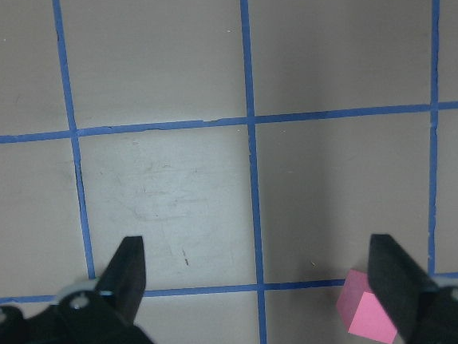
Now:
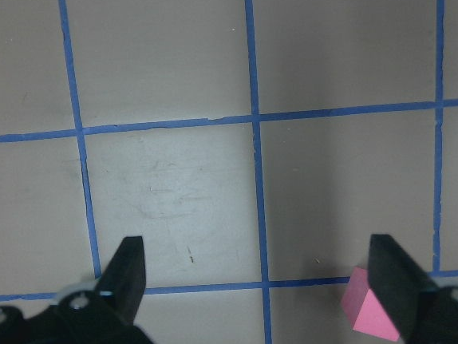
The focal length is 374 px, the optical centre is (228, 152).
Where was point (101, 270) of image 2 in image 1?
[97, 271]
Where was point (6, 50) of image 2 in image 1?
[0, 51]
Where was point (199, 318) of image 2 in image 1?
[193, 320]
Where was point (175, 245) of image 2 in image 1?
[170, 247]
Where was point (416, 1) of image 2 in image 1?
[412, 3]
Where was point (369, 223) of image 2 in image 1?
[364, 225]
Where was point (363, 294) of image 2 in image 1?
[358, 296]
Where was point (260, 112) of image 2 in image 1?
[255, 114]
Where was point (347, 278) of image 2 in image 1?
[342, 280]
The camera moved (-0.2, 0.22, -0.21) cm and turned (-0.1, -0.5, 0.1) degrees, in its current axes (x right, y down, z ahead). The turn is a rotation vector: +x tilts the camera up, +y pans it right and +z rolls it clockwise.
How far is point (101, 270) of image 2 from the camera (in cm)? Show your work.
Same point in image 1: (97, 271)
Lens distortion: small
Without the rotation = (97, 271) rotated by (0.1, 0.5, -0.1) degrees = (101, 270)
Parallax in x = 101 - 101 = 0 px, too small to triangulate
Estimated depth ~ 52.9 cm
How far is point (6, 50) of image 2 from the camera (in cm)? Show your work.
Same point in image 1: (0, 51)
Lens distortion: small
Without the rotation = (0, 51) rotated by (0.1, 0.5, -0.1) degrees = (4, 51)
Parallax in x = 4 - 6 = -2 px, too small to triangulate
Estimated depth ~ 48.4 cm
